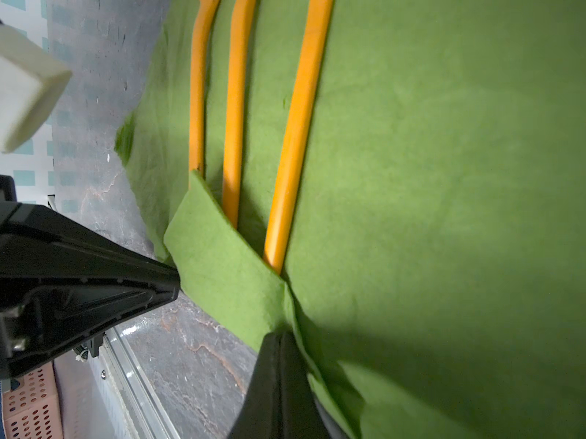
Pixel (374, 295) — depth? 74 millimetres
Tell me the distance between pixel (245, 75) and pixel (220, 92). 17 millimetres
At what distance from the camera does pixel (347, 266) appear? 78 millimetres
